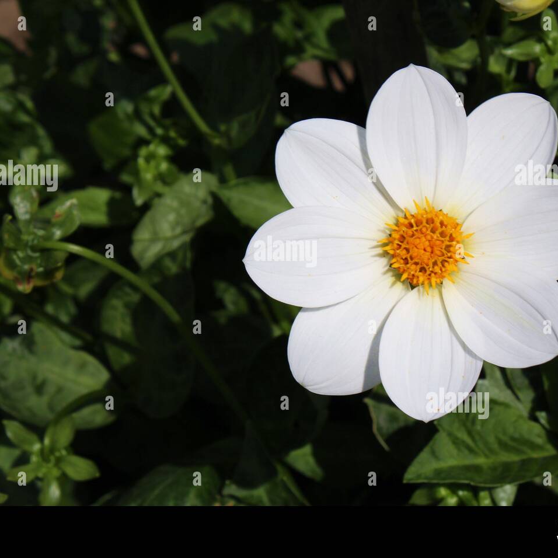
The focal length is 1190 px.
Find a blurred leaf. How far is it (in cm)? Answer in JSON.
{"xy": [489, 450], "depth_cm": 29.5}
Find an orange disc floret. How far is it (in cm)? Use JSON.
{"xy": [426, 246], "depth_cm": 26.9}
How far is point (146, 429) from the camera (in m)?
0.37
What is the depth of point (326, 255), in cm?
26.9
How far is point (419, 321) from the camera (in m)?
0.27
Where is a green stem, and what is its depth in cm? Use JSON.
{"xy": [185, 338], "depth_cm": 32.0}
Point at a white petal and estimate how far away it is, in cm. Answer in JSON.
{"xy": [417, 136], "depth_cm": 26.6}
